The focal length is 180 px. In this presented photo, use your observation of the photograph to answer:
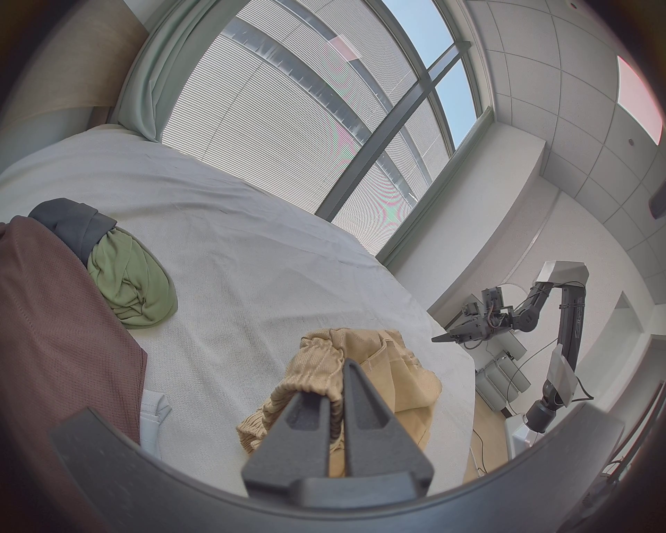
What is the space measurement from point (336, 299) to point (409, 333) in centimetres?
32.3

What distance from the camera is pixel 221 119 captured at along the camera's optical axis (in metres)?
0.726

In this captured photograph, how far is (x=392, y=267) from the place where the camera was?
2.210 m

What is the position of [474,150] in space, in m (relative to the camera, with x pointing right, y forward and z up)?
(1.834, 1.687, 1.512)

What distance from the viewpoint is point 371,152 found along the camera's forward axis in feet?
4.259

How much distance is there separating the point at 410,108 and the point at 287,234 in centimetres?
153.2

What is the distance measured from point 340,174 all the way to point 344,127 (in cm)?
37.9

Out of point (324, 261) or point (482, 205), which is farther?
point (482, 205)

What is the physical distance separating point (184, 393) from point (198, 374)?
2.6 cm

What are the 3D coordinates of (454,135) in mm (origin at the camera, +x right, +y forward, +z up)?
(1500, 1632, 1608)

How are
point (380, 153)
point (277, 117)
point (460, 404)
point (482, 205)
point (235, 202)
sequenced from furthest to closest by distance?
point (482, 205), point (380, 153), point (277, 117), point (235, 202), point (460, 404)

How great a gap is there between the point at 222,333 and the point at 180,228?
0.241 m

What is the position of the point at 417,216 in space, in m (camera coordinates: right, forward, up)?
(1.008, 1.964, 0.593)

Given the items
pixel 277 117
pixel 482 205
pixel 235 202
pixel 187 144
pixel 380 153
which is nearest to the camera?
pixel 235 202

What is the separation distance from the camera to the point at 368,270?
956 millimetres

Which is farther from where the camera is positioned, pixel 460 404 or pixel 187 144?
pixel 187 144

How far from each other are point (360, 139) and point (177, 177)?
1.377 m

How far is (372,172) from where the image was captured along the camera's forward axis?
1.447m

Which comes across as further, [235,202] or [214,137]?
[214,137]

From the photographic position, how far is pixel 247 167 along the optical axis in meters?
1.004

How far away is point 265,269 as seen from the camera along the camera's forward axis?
1.260 ft

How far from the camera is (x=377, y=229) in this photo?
6.395 feet

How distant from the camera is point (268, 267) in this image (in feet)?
1.306
